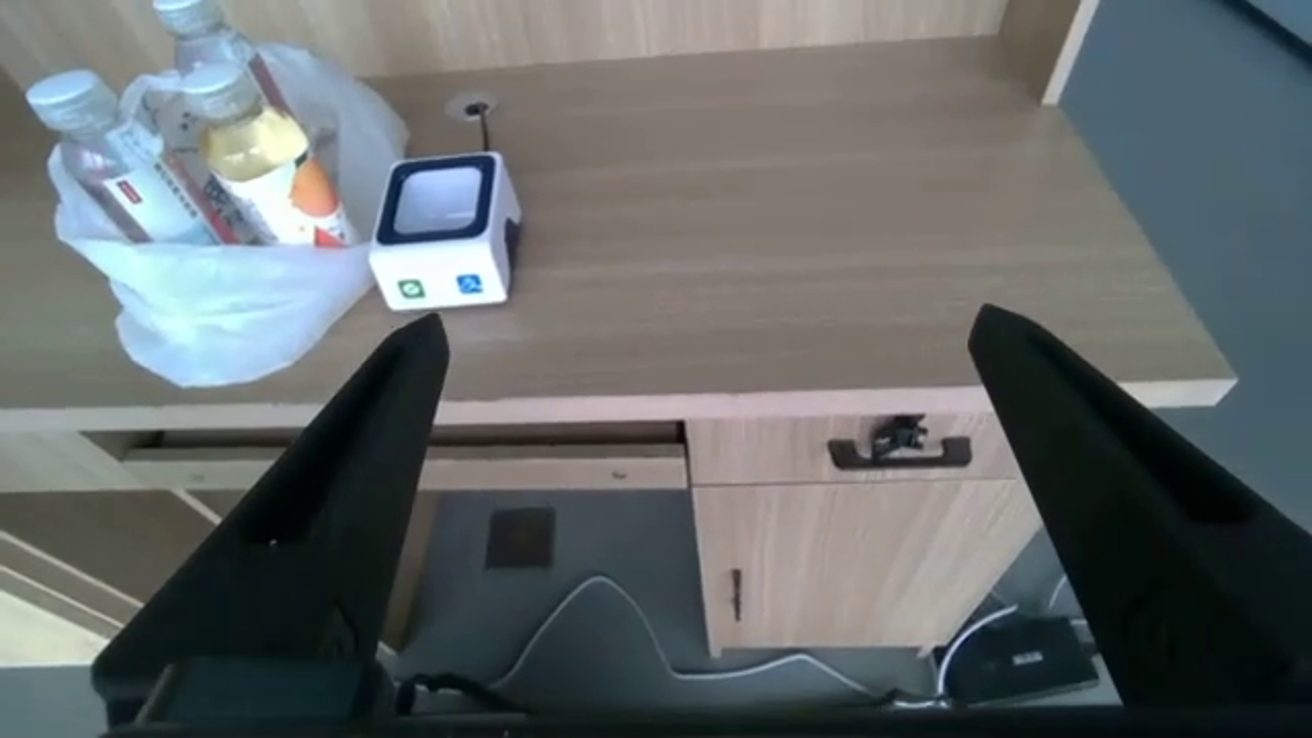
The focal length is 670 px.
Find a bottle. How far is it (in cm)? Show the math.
Position in the image: (119, 165)
Edge pixels: (92, 198), (161, 140)
Apparent size = √((161 − 92)² + (198 − 140)²) = 90 px
Physical size ≈ 5.4 cm
Distance from the camera = focal length × physical size ÷ apparent size = 670 × 5.4 ÷ 90 = 40.2 cm
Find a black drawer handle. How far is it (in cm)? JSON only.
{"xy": [894, 437], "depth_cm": 50.1}
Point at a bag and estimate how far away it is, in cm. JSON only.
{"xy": [230, 306], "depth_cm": 45.1}
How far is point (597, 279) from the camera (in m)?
0.505
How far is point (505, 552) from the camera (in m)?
1.064
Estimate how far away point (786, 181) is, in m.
0.572
